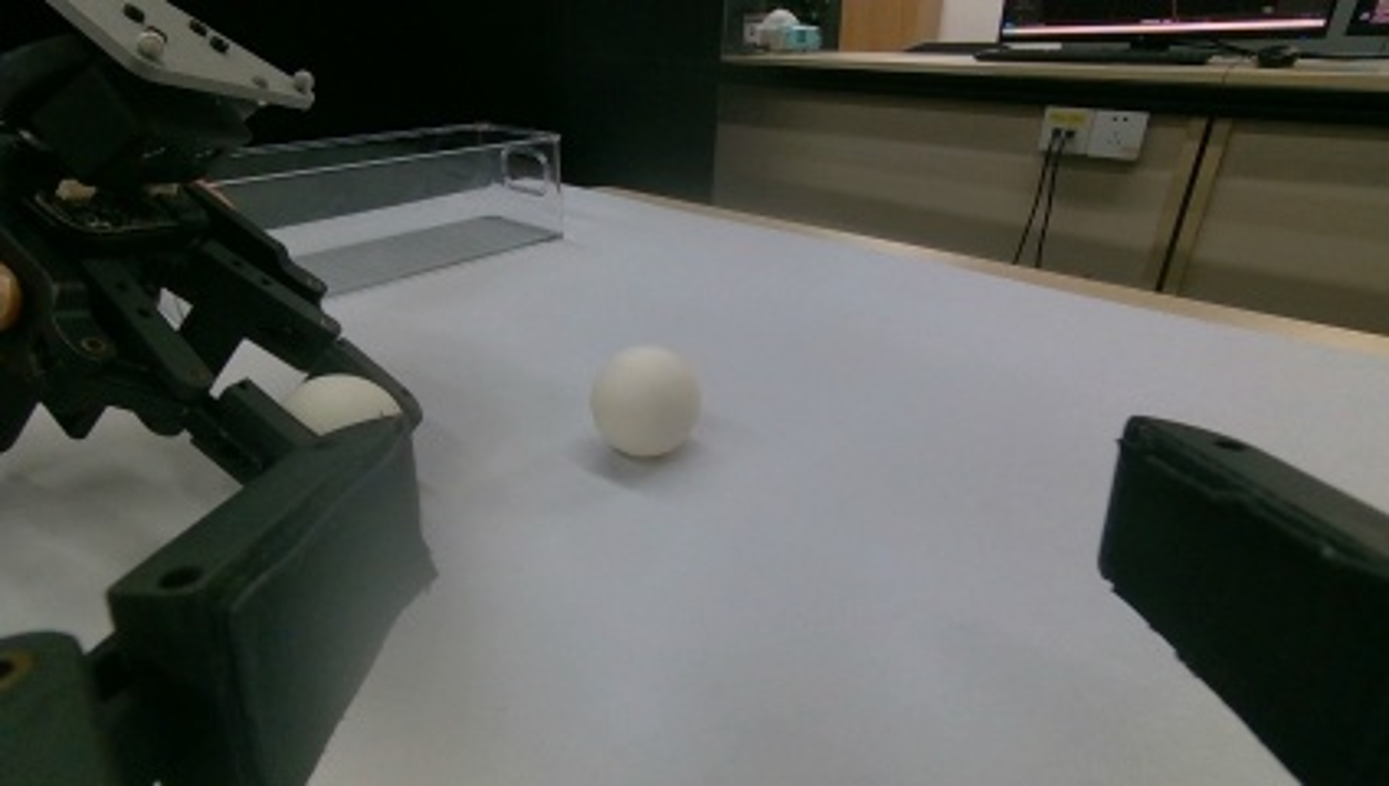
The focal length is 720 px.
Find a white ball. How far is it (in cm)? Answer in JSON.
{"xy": [643, 401], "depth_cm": 24.0}
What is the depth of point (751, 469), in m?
0.25
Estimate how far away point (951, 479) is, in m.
0.25
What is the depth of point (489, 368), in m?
0.33
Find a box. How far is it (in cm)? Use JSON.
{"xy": [388, 204], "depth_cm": 41.4}
